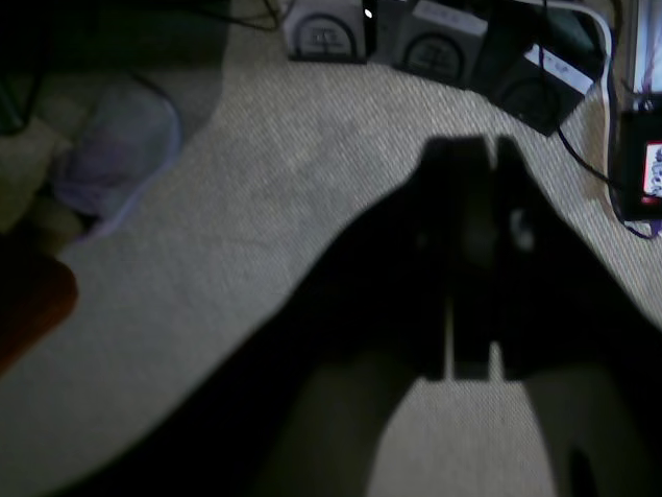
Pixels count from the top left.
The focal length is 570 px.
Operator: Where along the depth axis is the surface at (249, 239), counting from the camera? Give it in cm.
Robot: Estimated at 95.5 cm.
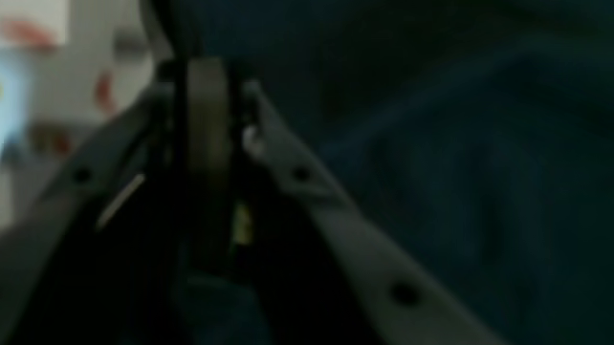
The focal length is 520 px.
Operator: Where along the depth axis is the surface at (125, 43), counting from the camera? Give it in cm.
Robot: Estimated at 13.0 cm.
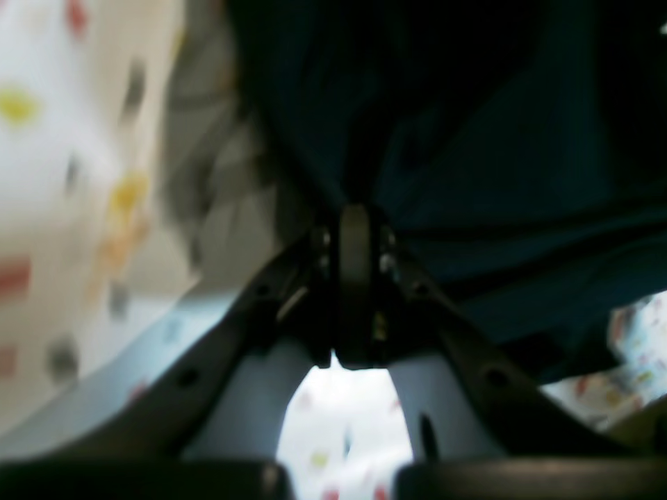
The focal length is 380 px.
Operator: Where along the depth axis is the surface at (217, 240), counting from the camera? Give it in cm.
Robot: Estimated at 13.5 cm.
